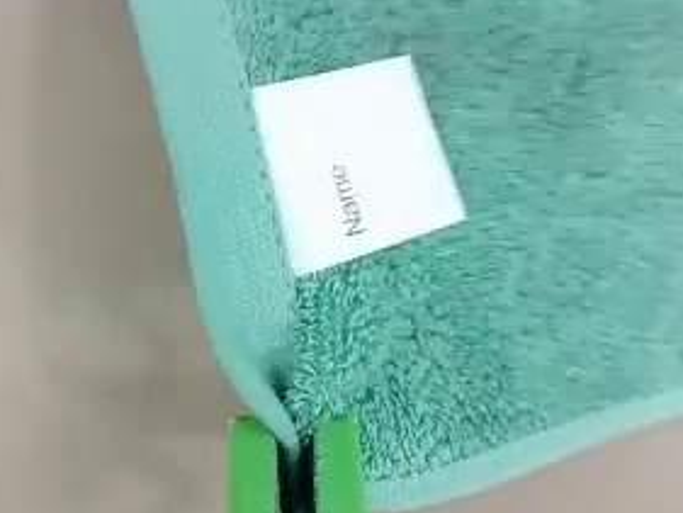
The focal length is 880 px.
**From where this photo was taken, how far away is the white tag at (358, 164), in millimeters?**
The white tag at (358, 164) sits about 176 millimeters away.

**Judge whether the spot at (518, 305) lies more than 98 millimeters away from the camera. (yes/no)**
Yes

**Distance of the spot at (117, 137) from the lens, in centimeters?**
Somewhere near 17.4 centimeters.

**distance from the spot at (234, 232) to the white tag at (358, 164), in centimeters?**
~3.5 centimeters

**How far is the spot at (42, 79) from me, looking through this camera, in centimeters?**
The camera is 16.7 centimeters from the spot at (42, 79).

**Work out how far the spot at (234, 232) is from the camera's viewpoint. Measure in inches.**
Looks like 6.0 inches.

